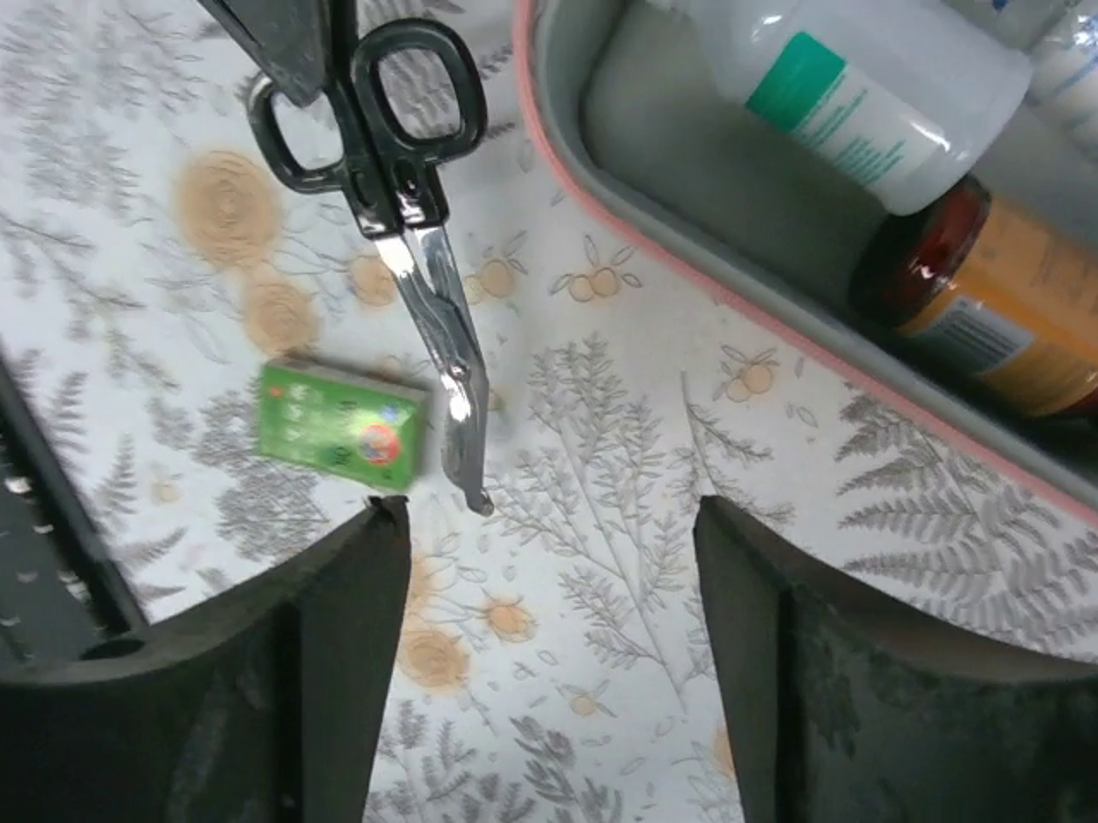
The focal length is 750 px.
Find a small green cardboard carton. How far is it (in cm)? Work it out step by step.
Pixel: (338, 420)
Edges: (260, 402), (419, 445)
Apparent span = √((419 - 260)² + (445 - 402)²) = 165 px
Actual span ≈ 5.8 cm
Depth = focal length · actual span / apparent span = 750 · 5.8 / 165 = 26.4 cm
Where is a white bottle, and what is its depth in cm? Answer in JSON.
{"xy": [874, 76], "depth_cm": 17.5}
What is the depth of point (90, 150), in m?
0.259
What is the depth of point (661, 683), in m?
0.293
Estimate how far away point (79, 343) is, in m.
0.282
